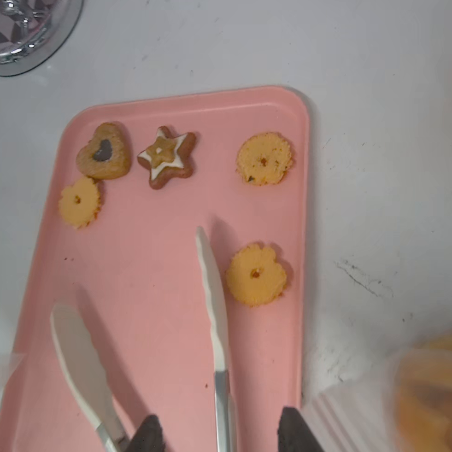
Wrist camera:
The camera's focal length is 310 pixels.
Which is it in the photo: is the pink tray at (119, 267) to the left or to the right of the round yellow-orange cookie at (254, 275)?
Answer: left
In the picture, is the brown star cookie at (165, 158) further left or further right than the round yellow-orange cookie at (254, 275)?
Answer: left
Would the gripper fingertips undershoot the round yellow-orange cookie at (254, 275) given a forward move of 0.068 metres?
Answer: Yes
